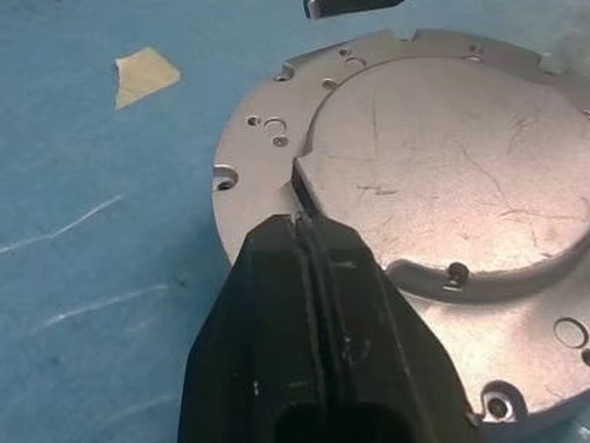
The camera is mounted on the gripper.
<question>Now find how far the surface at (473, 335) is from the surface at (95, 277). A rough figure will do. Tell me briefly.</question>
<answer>Just about 9 cm.</answer>
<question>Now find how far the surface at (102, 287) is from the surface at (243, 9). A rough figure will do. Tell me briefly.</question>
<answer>Just about 15 cm.</answer>
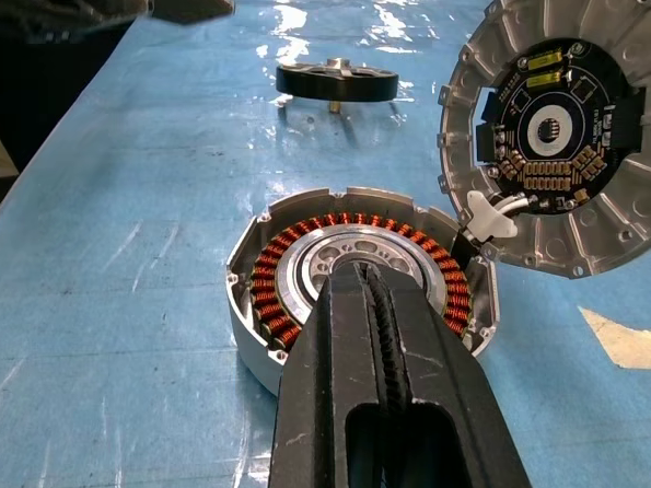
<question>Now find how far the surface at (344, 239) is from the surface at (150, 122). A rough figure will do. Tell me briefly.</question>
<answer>Just about 20 cm.</answer>
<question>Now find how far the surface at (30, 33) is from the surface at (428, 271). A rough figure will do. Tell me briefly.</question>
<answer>Just about 18 cm.</answer>
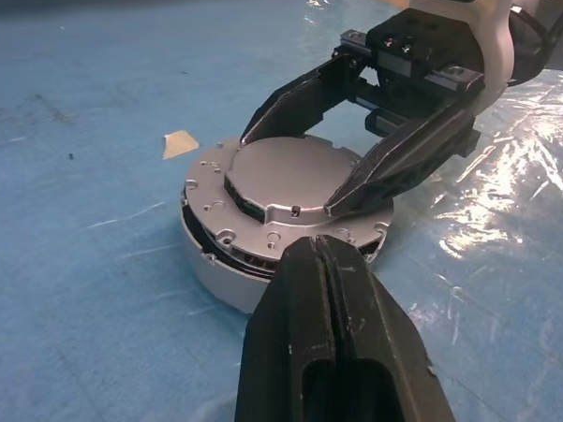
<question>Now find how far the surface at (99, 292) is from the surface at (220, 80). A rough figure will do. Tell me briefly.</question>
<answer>Just about 24 cm.</answer>
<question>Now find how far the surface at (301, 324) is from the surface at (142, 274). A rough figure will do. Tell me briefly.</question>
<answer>Just about 13 cm.</answer>
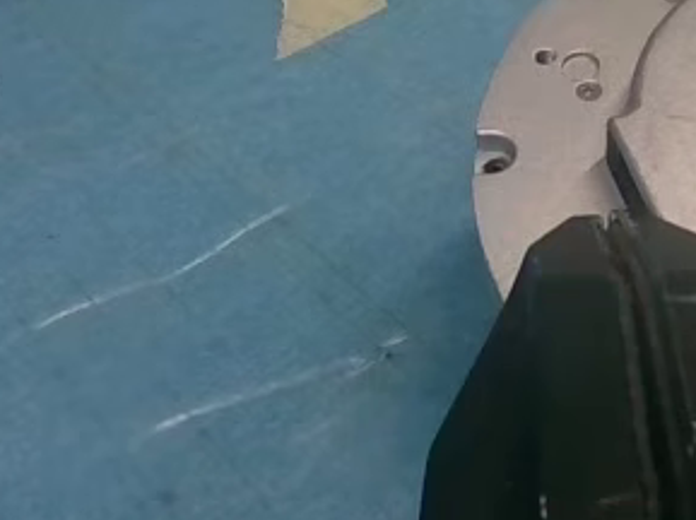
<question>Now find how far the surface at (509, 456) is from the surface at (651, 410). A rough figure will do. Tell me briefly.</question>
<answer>Just about 1 cm.</answer>
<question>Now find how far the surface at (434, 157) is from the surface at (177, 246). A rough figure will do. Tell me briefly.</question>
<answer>Just about 5 cm.</answer>
